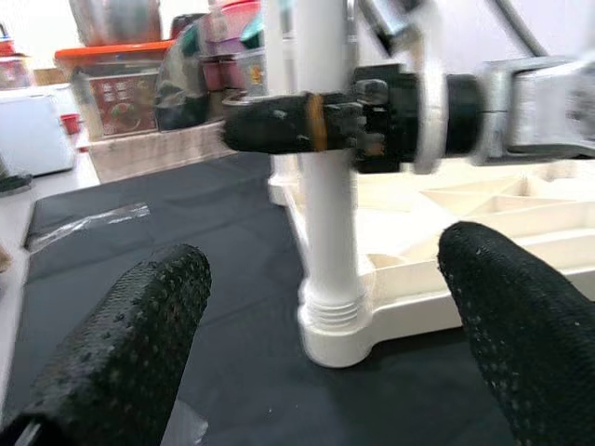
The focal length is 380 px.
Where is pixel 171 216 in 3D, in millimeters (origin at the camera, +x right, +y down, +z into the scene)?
(-198, -5, 571)

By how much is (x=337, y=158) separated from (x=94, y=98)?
1.151m

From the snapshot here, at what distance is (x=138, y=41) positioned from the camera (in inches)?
45.07

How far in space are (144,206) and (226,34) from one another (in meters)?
0.850

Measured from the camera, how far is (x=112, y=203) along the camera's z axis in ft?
2.101

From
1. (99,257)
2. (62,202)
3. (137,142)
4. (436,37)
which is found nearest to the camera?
(436,37)

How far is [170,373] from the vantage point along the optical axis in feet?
0.243

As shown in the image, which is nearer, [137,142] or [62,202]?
[62,202]

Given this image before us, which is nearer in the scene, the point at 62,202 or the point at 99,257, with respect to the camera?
the point at 99,257

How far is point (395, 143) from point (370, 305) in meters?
0.140

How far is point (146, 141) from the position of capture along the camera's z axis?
47.15 inches

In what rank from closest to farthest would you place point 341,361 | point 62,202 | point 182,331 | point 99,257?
point 182,331
point 341,361
point 99,257
point 62,202

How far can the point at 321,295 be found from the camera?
0.883ft

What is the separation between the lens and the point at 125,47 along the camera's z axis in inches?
43.75

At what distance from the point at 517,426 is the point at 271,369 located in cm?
24.0

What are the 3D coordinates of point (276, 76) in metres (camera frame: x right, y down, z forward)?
(-0.032, -0.178, 0.470)

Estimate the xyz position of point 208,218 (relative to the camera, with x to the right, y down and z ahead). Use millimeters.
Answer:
(-136, -1, 550)

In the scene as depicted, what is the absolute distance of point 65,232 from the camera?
1.795 feet

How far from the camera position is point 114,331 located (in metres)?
0.062

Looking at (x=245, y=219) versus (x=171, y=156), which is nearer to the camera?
(x=245, y=219)

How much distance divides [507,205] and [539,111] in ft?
0.938

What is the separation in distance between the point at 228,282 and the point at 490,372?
0.344 metres

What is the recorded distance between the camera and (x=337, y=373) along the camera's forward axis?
0.917ft
